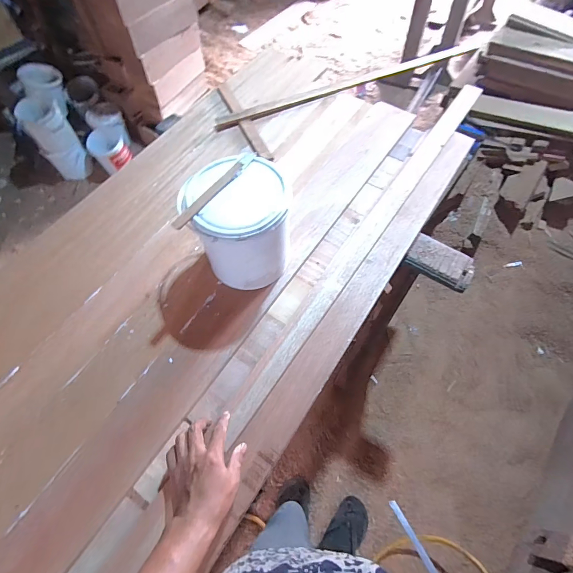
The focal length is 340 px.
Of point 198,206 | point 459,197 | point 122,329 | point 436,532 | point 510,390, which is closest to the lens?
point 198,206

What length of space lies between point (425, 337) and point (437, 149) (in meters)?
0.834

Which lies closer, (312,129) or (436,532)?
(312,129)

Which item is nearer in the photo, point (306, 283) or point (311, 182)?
point (306, 283)

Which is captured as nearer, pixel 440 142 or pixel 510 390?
pixel 440 142

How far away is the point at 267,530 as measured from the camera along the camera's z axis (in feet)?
2.185

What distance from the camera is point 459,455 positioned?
1276 mm

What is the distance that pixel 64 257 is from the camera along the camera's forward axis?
741mm

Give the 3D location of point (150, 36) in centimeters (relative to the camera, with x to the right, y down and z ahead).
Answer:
(-57.5, -105.3, 144.0)

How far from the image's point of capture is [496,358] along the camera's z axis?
1.400 m

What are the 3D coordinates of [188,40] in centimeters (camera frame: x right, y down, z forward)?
(-46.6, -116.7, 162.1)

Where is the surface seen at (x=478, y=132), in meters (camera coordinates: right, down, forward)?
(0.874, -0.702, 1.555)

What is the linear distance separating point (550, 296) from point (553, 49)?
1027 millimetres

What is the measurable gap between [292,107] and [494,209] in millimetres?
1120

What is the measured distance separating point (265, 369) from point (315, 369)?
0.094m

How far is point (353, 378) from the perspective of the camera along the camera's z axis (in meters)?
1.383

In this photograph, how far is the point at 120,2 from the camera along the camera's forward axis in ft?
4.178

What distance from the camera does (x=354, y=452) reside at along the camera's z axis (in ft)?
4.175

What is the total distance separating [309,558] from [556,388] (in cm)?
130.6

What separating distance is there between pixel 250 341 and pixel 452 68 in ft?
8.188

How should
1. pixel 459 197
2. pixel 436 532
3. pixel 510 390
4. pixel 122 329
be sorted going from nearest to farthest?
pixel 122 329 < pixel 436 532 < pixel 510 390 < pixel 459 197

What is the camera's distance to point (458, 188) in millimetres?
1553

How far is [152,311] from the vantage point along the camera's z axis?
696mm
